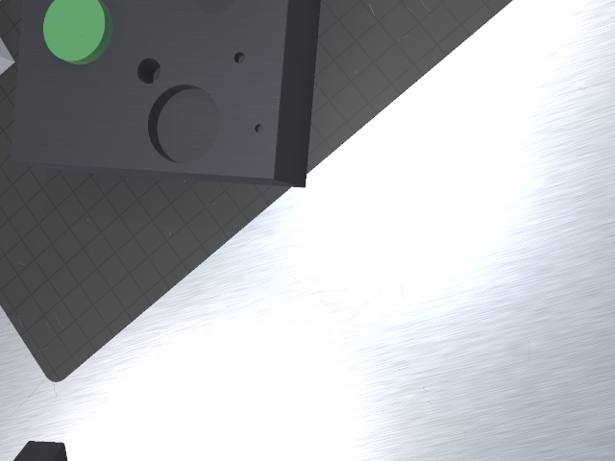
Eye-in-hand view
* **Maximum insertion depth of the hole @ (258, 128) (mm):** 4
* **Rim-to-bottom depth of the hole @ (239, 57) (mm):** 6
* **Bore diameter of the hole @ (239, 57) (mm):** 6
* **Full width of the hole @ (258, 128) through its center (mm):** 5
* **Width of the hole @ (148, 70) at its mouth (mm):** 14
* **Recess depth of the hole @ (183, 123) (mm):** 10
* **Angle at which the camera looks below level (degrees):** 73
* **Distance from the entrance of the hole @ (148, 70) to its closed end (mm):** 17
